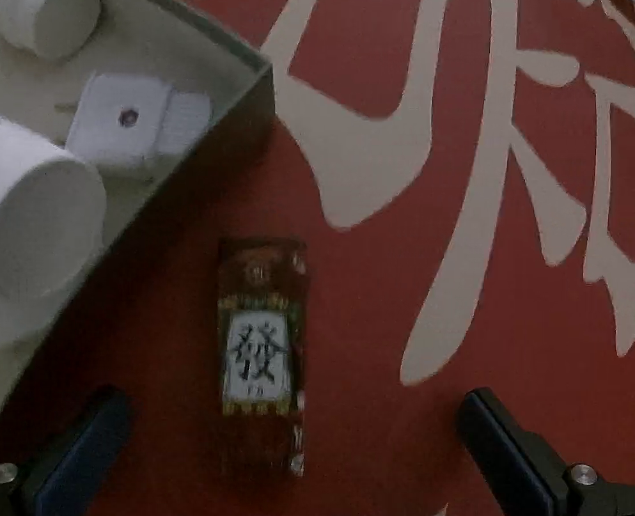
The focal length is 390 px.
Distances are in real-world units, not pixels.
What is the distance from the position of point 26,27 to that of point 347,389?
16.0 cm

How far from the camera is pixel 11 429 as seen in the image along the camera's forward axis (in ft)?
0.257

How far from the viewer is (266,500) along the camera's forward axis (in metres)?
0.104

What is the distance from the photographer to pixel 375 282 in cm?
11.4

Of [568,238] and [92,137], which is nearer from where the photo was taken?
[92,137]

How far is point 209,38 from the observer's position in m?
0.088

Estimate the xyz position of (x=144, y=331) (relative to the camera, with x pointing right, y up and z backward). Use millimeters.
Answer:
(-51, -22, -108)

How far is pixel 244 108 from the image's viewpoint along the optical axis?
0.086 m

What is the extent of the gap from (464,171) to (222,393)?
3.92 inches

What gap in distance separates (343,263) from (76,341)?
79 millimetres

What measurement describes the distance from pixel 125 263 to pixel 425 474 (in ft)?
0.352

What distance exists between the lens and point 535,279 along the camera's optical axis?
11.8 centimetres

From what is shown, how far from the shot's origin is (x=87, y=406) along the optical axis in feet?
0.283

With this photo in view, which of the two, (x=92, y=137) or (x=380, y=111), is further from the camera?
(x=380, y=111)

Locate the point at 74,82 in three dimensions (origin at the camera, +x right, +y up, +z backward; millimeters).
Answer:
(-86, 65, -112)

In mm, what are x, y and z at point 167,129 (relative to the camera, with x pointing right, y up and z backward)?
(-41, 36, -99)

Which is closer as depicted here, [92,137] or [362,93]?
[92,137]

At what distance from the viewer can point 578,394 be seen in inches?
4.48

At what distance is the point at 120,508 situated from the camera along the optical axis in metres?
0.100

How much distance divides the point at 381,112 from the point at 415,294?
0.059 meters

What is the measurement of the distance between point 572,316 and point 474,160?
6.4cm
